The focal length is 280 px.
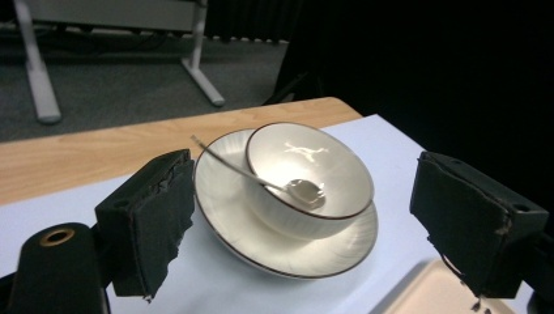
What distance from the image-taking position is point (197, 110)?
4.777ft

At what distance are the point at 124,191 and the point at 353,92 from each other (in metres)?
1.37

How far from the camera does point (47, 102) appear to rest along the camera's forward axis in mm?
1115

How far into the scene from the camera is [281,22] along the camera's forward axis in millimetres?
2429

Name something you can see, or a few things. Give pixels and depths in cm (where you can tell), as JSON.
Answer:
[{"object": "metal spoon", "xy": [261, 179]}, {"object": "white saucer", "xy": [225, 216], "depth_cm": 24.4}, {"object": "white bowl", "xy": [307, 177], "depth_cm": 27.3}]

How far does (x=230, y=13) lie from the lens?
2.12m

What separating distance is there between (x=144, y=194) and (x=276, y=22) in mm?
2600

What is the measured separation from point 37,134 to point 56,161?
1034 millimetres

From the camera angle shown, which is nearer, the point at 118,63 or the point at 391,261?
the point at 391,261

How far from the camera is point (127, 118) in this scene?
1.26 metres

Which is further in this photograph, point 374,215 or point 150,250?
point 374,215

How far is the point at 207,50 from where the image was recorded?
2.04 meters

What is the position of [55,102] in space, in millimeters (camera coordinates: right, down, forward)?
(-889, -218, 1132)

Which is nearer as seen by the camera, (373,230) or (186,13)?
(373,230)

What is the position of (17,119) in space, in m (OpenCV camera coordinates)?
(-0.988, -0.141, 1.074)

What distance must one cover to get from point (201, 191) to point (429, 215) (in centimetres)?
18.6

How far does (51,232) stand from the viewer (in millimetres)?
62

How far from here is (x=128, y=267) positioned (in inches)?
2.56
